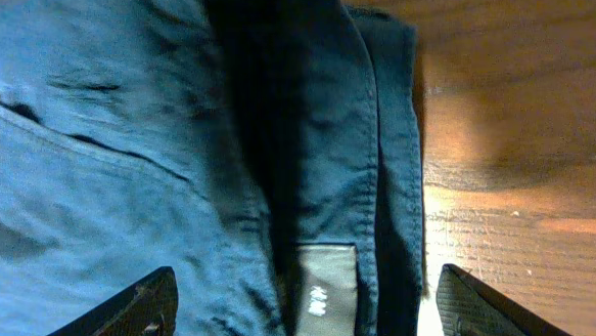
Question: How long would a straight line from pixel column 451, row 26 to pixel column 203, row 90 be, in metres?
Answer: roughly 0.107m

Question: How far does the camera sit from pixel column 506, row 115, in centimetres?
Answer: roughly 11.3cm

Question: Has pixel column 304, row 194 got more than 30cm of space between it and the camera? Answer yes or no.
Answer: no

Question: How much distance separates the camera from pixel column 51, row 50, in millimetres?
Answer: roughly 184mm

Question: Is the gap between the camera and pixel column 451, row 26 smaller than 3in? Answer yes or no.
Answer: no

